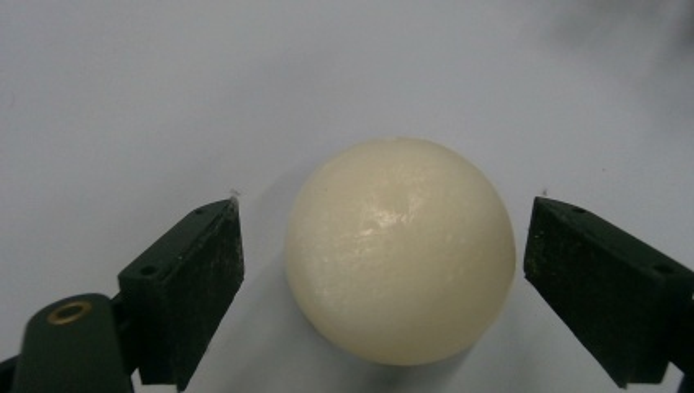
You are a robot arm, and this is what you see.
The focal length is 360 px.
[request] For this image, determine the depth of the smooth cream-white egg-shaped ball. Use mm.
[reply] 95
[request] The smooth cream-white egg-shaped ball: how wide (mm)?
[reply] 63
